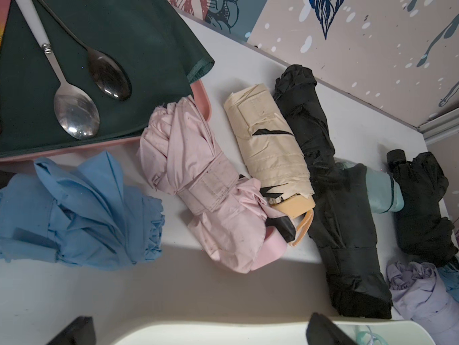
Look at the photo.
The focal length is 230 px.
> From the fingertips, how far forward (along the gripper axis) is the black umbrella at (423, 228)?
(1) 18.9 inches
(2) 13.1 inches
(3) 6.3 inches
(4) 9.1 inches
(4)
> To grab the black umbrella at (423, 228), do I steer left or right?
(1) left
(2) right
(2)
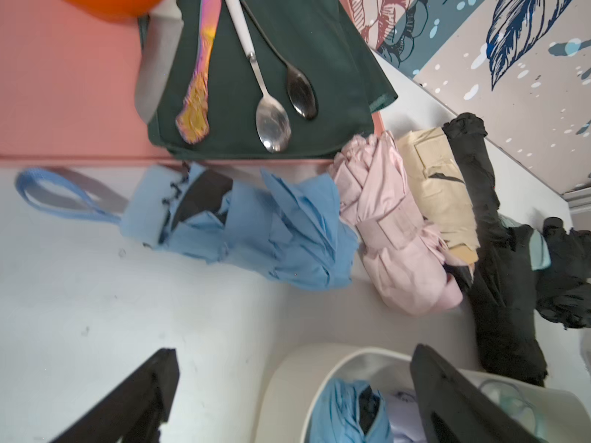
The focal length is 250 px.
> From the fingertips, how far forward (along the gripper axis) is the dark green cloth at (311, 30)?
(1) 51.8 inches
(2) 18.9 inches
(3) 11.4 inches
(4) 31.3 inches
(3)
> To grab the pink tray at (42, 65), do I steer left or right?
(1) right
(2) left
(2)
